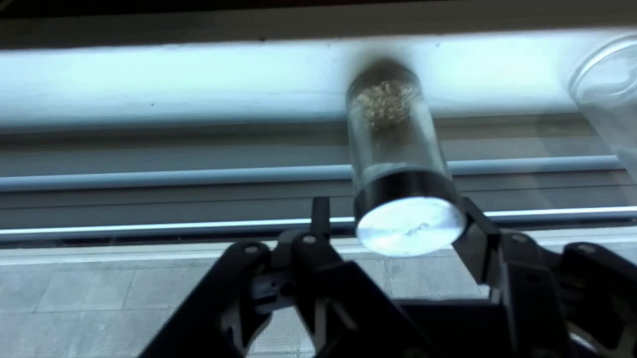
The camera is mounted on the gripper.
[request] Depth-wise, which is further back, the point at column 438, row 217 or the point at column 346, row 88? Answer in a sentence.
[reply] The point at column 346, row 88 is the more distant one.
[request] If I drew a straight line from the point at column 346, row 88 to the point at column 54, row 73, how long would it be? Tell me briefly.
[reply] Around 0.154 metres, point to point.
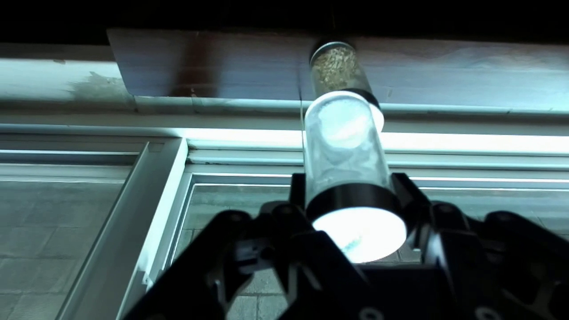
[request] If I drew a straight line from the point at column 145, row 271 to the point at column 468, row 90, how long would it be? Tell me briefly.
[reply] Around 0.338 metres, point to point.
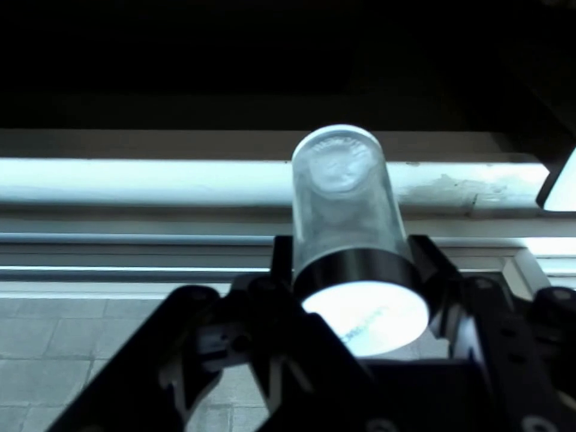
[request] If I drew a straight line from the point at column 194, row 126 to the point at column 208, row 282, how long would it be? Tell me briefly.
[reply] Around 0.176 metres, point to point.
